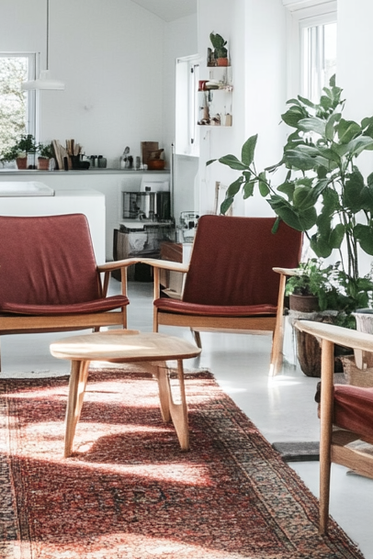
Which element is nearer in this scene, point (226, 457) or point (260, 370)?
point (226, 457)

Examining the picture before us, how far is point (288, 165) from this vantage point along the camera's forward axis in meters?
5.37

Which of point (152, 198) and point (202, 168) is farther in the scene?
point (152, 198)

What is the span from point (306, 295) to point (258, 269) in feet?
1.23

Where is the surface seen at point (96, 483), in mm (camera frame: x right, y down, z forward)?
(-314, 708, 3894)

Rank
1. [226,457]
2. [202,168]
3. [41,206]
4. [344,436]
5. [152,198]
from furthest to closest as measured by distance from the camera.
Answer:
[152,198]
[202,168]
[41,206]
[226,457]
[344,436]

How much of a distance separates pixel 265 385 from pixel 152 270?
13.1 feet

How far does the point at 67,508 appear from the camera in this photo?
11.9 ft

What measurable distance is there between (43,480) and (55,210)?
3143 millimetres

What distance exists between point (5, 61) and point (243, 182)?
470cm

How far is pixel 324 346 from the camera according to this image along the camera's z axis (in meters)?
3.38

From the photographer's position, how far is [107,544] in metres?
3.33

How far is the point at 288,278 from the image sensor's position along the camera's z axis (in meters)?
5.81

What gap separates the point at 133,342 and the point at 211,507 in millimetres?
964

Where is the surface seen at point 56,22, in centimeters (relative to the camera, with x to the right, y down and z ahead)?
(-128, -252, 1042)

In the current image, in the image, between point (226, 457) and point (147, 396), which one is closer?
point (226, 457)

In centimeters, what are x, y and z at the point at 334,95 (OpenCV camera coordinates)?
(80, -99, 568)

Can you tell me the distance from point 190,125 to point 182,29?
3.09 ft

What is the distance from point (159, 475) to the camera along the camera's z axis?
157 inches

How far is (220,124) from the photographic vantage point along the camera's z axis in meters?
7.43

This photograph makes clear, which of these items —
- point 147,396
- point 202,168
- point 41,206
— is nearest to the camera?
point 147,396

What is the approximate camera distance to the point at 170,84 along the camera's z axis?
1044 cm

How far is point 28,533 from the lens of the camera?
3428 mm
